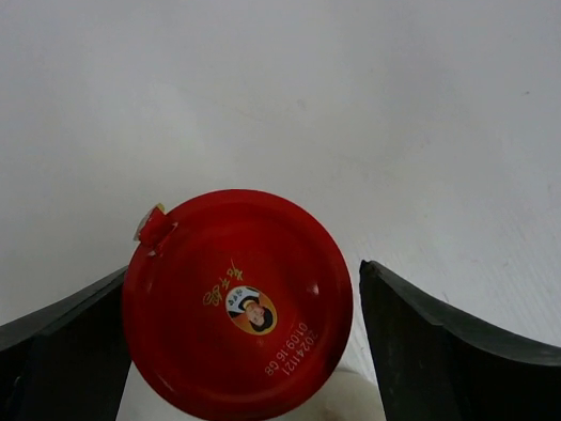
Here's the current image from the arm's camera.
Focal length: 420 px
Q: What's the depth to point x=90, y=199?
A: 24.9 cm
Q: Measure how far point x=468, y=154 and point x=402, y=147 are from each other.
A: 4.3 cm
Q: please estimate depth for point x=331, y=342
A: 11.6 cm
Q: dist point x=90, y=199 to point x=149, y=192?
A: 3.5 cm
